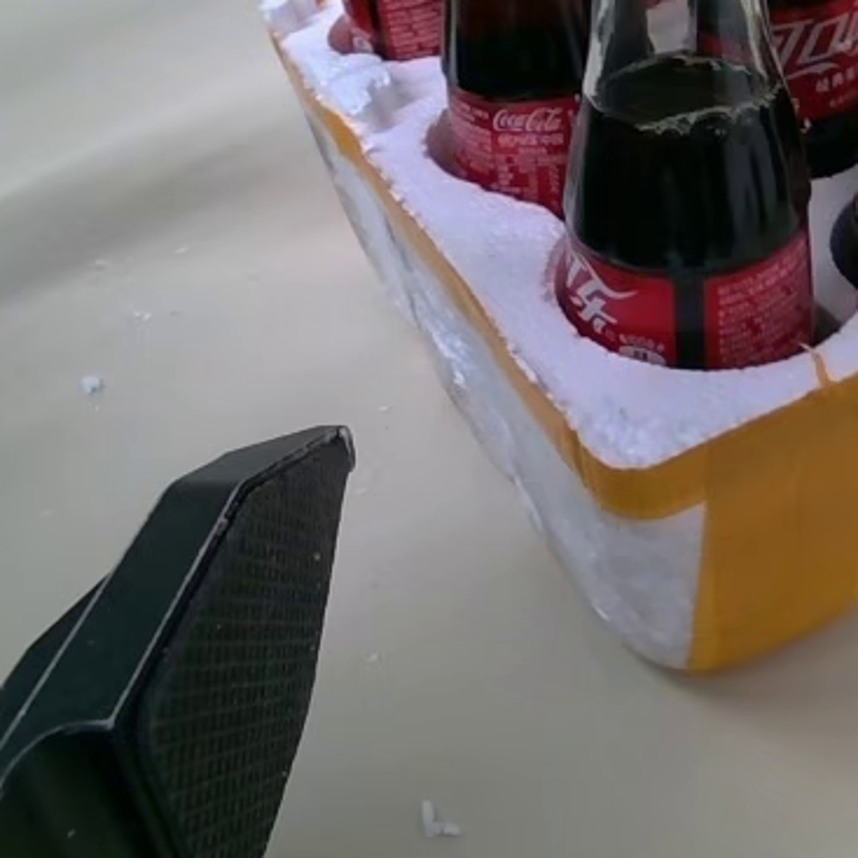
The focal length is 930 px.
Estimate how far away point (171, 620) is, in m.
0.064
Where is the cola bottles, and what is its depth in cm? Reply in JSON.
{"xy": [686, 197], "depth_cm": 15.8}
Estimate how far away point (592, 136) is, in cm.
16.3
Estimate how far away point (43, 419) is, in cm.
34.4
